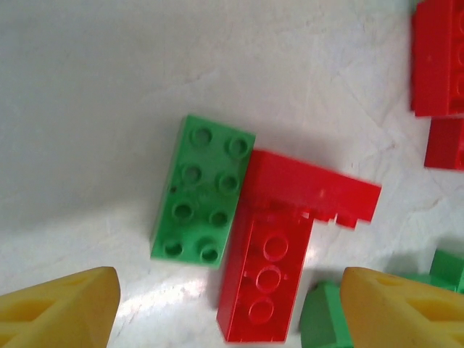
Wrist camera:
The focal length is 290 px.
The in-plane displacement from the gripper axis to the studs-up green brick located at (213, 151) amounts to 0.7cm left and 2.8cm up.
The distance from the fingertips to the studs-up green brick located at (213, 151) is 5.4cm.
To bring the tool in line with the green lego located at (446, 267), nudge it right.
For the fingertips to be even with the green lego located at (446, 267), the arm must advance 7.1cm.
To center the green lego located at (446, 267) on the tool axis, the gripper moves 14.3cm right and 6.3cm down.
